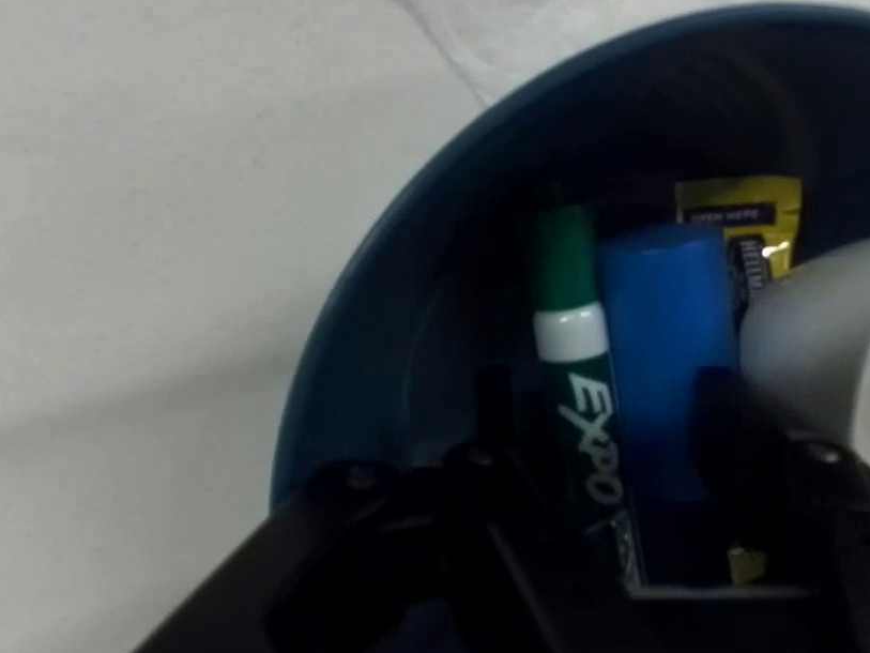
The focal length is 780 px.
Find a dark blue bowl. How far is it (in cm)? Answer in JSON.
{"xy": [825, 93], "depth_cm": 15.1}
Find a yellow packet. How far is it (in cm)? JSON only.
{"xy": [753, 203], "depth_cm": 17.7}
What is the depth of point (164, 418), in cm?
18.5
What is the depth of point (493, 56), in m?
0.177
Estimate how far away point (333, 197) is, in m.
0.179
